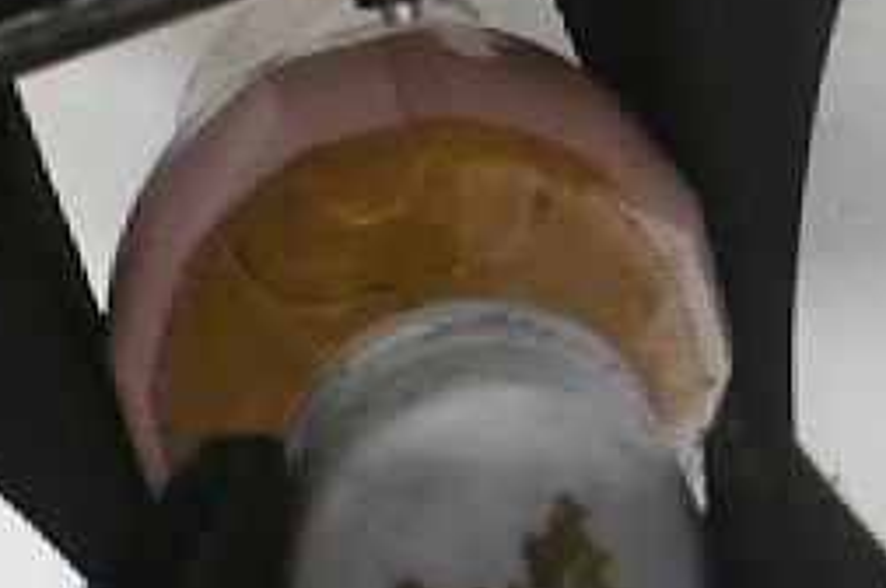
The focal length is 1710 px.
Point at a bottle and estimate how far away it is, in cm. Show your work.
Location: (411, 253)
Endpoints: (112, 363), (709, 416)
Size in pixels = √((709 − 112)² + (416 − 363)²) = 599 px
Real size ≈ 5.4 cm
Depth = focal length × real size ÷ size in pixels = 1710 × 5.4 ÷ 599 = 15.4 cm
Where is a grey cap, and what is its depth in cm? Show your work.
Location: (495, 558)
Endpoints: (295, 551), (702, 551)
Size in pixels = 702 − 295 = 407 px
Real size ≈ 2.5 cm
Depth = focal length × real size ÷ size in pixels = 1710 × 2.5 ÷ 407 = 10.5 cm
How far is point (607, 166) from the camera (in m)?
0.15
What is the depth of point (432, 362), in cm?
11.3
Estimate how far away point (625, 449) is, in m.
0.11
